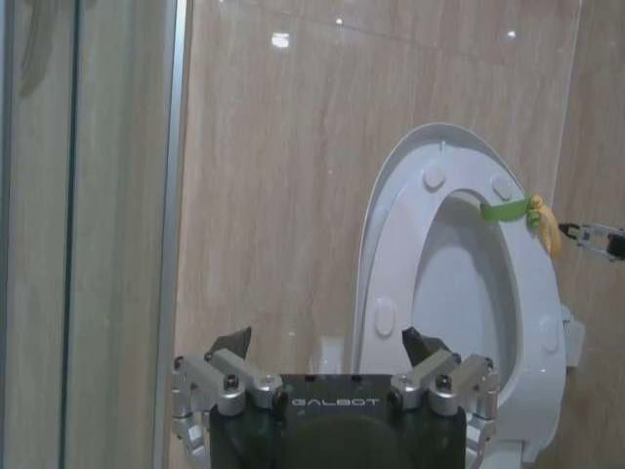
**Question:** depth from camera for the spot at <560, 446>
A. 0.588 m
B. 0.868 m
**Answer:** B

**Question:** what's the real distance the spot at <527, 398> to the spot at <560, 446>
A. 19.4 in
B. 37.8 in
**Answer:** A

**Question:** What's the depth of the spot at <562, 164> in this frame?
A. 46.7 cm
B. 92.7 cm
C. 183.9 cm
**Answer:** B

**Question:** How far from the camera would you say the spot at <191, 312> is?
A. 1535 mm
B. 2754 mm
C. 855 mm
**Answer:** C

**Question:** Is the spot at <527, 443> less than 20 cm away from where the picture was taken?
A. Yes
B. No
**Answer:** B

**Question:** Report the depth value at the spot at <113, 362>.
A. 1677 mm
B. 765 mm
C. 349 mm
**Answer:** B

